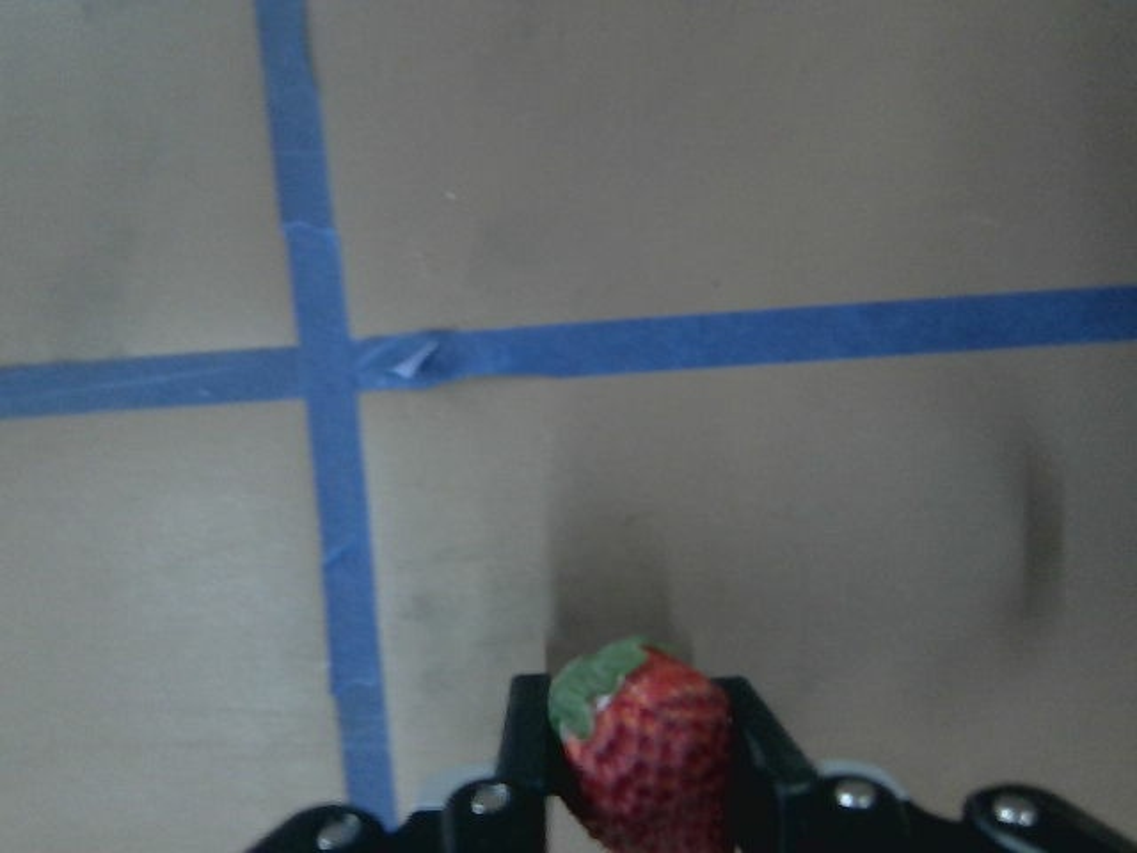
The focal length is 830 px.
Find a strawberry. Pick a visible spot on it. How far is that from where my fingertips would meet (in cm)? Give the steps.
Where the fingertips would meet: pixel (633, 726), depth ~ 16.0 cm
Strawberry: pixel (642, 720), depth ~ 12.5 cm
Forward = object depth - fingertip depth = 12.5 - 16.0 = -3.5 cm
Right of the fingertips ~ -0.1 cm
Down from the fingertips ~ -1.4 cm
Distance = sqrt(forward**2 + right**2 + down**2) = sqrt((-3.5)**2 + (-0.1)**2 + (-1.4)**2) = 3.8 cm
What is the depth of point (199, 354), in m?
0.16
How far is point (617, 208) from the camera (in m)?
0.15
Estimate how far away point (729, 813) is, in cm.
12.8
